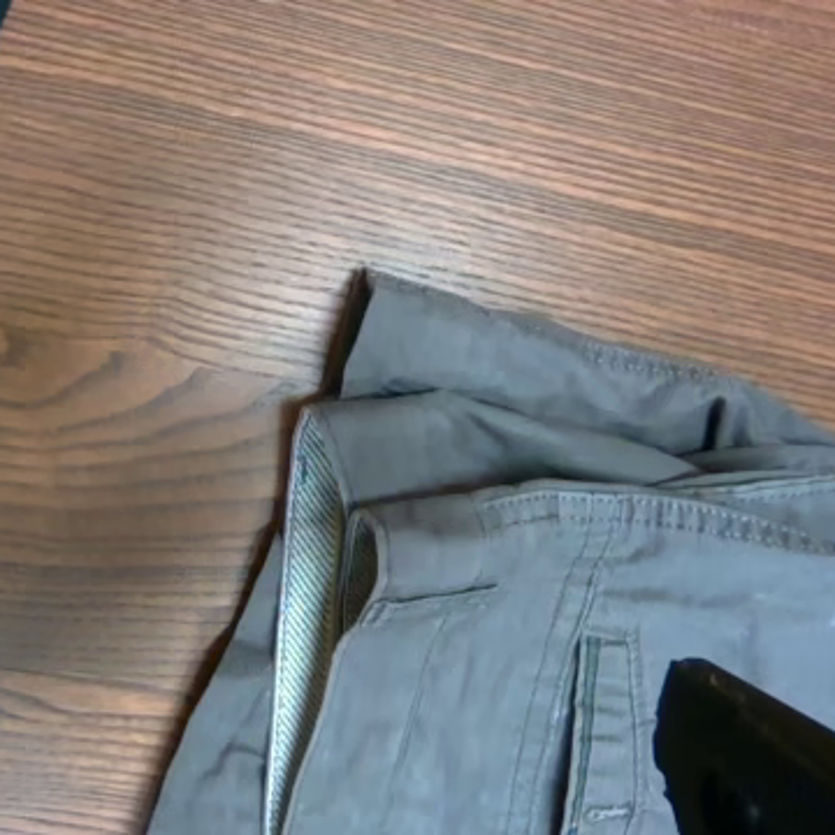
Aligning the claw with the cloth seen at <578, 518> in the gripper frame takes 9.0 cm to the right and 7.7 cm down.
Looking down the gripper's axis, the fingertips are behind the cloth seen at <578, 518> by 15.4 cm.
